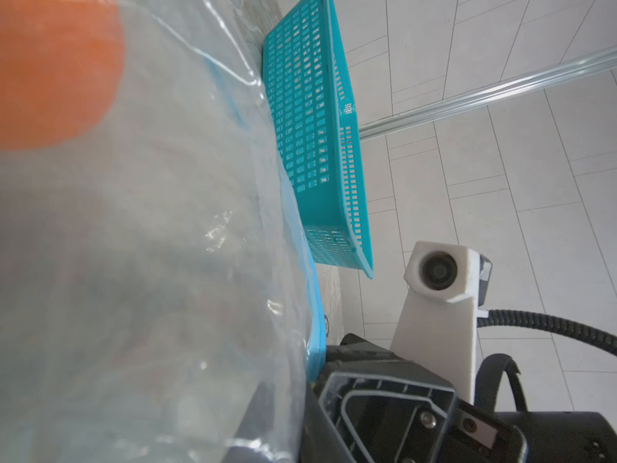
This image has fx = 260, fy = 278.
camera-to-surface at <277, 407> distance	7.3 centimetres
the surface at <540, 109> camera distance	73.2 centimetres
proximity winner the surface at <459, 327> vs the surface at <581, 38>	The surface at <459, 327>
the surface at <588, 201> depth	64.6 centimetres
